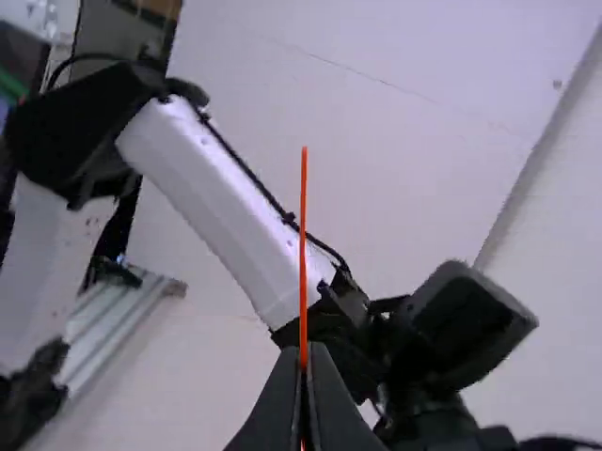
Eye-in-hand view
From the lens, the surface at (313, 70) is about 73 centimetres away.
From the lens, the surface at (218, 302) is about 88 centimetres away.
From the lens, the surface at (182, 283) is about 87 centimetres away.
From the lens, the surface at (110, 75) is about 24 centimetres away.
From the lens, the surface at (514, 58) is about 71 centimetres away.
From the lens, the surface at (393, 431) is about 21 centimetres away.
